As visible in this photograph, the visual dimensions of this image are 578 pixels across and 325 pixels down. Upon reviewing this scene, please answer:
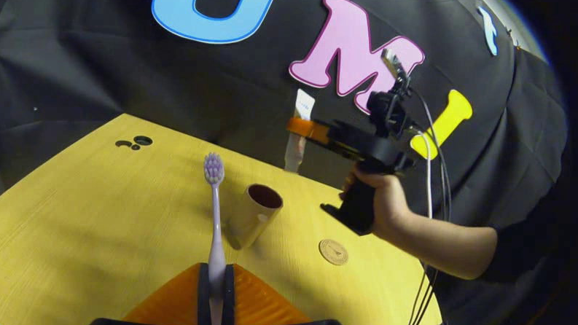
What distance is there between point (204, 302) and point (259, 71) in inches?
22.50

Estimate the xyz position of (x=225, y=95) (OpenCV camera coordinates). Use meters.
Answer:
(-0.160, -0.205, 0.578)

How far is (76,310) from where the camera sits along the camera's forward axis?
0.134 metres

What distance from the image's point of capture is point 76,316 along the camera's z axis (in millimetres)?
125

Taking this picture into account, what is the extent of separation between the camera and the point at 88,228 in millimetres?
243

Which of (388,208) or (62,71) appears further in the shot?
(62,71)

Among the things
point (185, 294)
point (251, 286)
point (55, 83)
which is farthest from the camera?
point (55, 83)

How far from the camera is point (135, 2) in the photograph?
1.147ft

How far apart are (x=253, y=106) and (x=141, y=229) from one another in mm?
450

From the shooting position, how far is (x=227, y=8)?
42.6 centimetres

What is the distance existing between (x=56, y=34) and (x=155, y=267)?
682mm

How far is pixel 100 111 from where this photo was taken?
49.9 centimetres

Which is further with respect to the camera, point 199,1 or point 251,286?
point 199,1

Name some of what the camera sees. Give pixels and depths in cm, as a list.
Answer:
- cup (254, 213): 38.2 cm
- desktop (81, 226): 23.7 cm
- round coaster (334, 253): 52.2 cm
- toothbrush (217, 254): 12.9 cm

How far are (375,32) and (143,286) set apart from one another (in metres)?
0.785

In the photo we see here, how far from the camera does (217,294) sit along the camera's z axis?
0.110m

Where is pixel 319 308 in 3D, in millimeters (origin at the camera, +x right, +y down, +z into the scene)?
(80, 297, 351)

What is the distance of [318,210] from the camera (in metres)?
0.668
